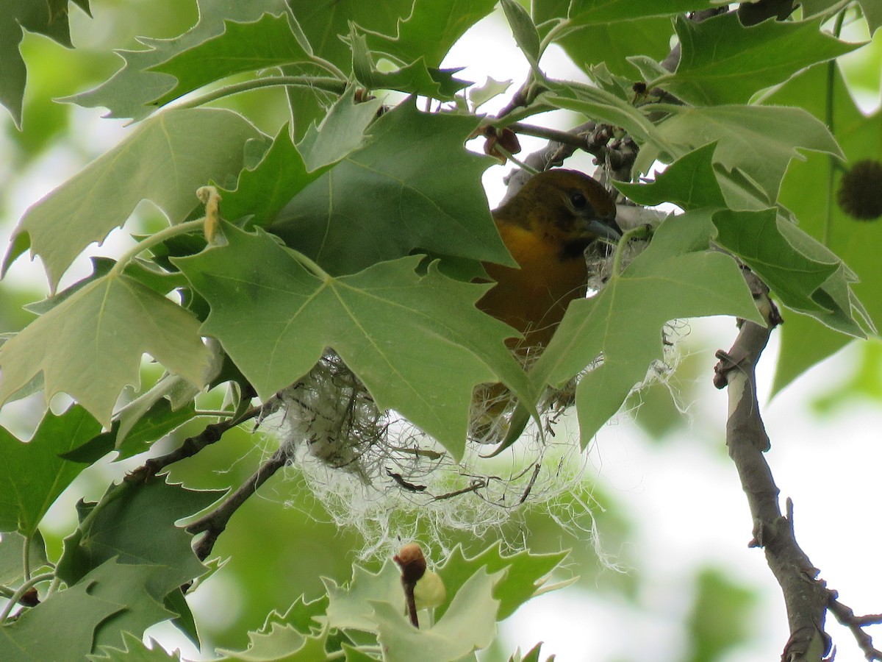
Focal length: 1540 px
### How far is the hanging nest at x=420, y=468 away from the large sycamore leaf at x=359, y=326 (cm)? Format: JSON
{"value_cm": 15.9}

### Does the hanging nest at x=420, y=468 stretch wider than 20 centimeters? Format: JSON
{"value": false}

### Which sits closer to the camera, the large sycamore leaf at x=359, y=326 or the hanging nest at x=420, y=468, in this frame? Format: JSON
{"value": "large sycamore leaf"}

